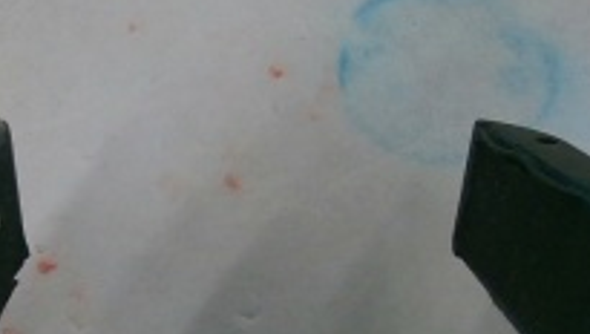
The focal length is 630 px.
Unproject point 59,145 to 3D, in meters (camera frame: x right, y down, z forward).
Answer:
(-0.058, -0.005, 0.148)

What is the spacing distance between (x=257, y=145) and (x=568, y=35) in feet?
0.232

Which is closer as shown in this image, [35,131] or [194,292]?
[194,292]

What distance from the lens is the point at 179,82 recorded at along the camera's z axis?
0.152 metres

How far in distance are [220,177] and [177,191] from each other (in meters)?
0.010

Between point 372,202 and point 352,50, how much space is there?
0.126ft

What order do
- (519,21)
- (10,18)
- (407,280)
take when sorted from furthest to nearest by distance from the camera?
(10,18)
(519,21)
(407,280)

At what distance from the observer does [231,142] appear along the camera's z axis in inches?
5.63

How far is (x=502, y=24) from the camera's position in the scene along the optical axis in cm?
14.8

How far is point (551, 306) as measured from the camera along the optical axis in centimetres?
8.5

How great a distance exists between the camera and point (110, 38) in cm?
16.0

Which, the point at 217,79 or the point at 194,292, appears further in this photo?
the point at 217,79

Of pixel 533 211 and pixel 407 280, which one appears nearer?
pixel 533 211

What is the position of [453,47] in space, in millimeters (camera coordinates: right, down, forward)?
(34, -26, 147)

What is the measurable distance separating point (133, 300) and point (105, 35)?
7.2cm

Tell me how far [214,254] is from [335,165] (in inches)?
1.27

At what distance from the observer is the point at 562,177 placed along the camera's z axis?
0.279 feet

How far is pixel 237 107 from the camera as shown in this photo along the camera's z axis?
0.146m

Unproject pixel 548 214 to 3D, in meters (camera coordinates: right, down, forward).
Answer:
(0.032, 0.006, 0.085)

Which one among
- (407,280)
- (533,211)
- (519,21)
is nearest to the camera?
(533,211)

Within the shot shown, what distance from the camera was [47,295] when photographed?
13.1 centimetres

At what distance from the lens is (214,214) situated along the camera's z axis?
13.6 cm
